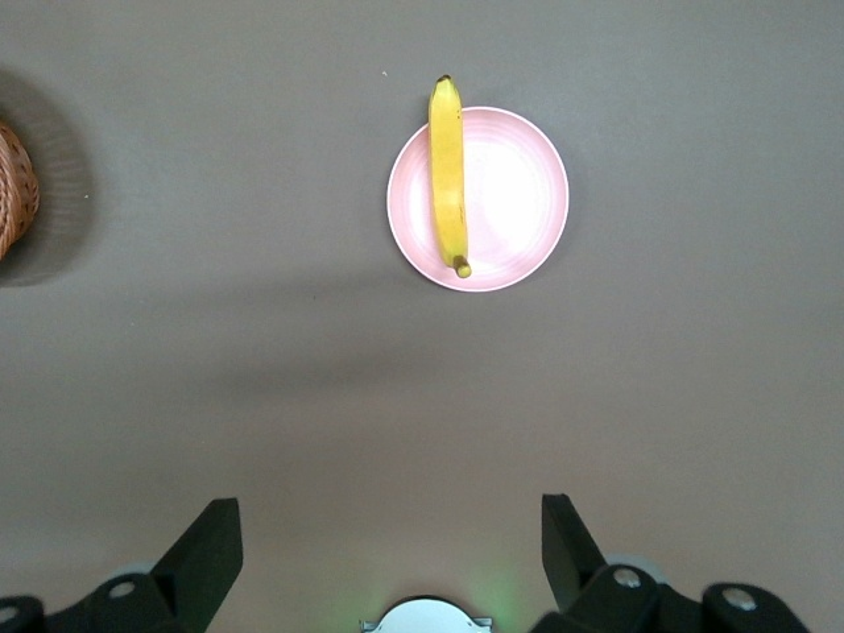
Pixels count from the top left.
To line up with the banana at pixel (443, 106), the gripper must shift right.
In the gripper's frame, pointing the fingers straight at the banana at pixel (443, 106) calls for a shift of 1.3 inches right and 8.9 inches up.
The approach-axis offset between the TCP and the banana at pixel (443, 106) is 14.0 inches.
